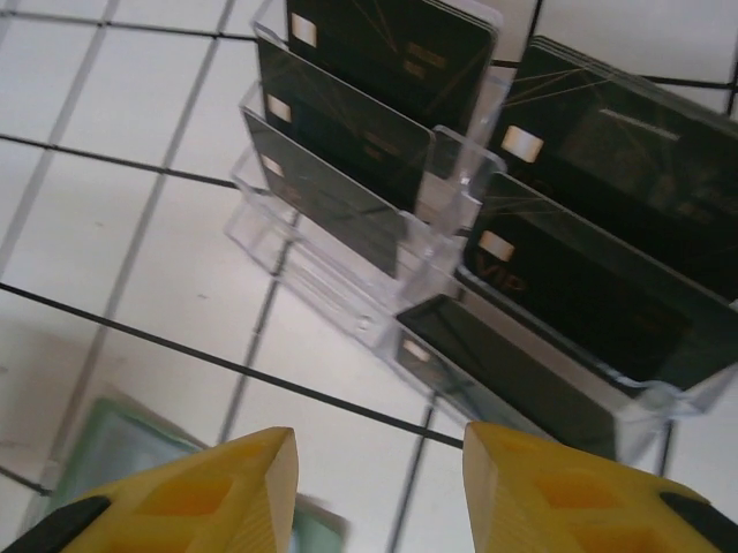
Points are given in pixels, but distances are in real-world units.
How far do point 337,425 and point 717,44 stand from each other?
26.7 centimetres

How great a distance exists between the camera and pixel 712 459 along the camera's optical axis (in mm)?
186

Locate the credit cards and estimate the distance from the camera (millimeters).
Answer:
(381, 46), 151 millimeters

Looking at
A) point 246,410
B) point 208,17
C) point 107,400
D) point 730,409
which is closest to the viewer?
point 730,409

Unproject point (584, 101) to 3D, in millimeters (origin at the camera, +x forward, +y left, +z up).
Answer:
(129, -61, 51)

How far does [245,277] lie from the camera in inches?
10.13

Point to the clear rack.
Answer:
[334, 277]

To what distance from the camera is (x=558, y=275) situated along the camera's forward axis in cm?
15.5

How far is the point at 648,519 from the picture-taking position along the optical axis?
57 millimetres

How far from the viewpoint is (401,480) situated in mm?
214

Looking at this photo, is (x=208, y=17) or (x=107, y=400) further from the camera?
(x=208, y=17)

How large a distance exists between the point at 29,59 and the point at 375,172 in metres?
0.332

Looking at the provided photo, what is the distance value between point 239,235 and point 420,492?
0.168 meters

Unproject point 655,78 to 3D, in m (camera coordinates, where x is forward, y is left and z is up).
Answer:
(0.228, -0.145, 0.102)

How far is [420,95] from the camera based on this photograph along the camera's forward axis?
0.154m

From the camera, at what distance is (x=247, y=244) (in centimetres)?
26.2

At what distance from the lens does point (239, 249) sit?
26.2 centimetres

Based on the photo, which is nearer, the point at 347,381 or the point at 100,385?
the point at 347,381

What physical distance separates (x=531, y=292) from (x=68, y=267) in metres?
0.280
